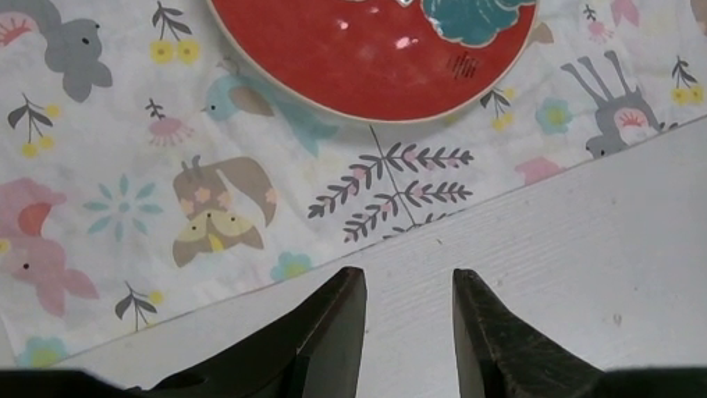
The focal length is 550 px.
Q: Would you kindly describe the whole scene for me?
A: The view looks down on a white surface partly covered by a pale cloth printed with animals, flowers and leafy sprigs. A round red dish with a teal design rests on the cloth at the top, partly out of view. Two dark gripper fingers reach in from the bottom edge.
Q: What's the distance between the gripper's fingertips and the plate seen at [369, 17]? No need to be exact.
A: about 0.25 meters
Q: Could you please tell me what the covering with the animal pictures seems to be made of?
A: Printed fabric
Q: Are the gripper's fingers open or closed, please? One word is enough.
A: Open
